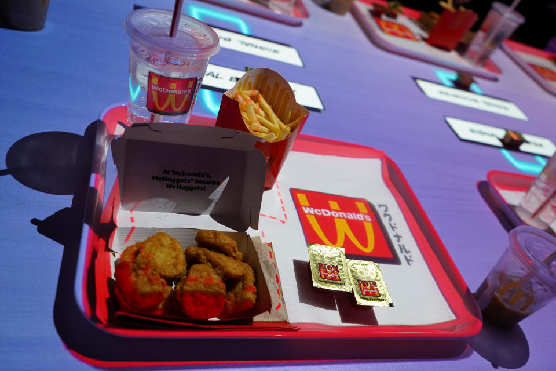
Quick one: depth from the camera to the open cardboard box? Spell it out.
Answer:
Fifty-two centimetres
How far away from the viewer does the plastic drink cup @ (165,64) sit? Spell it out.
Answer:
Fifty centimetres
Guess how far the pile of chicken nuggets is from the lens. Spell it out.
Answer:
Forty-four centimetres
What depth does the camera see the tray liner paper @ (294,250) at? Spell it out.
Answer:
Fifty-four centimetres
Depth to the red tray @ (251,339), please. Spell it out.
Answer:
Forty-five centimetres
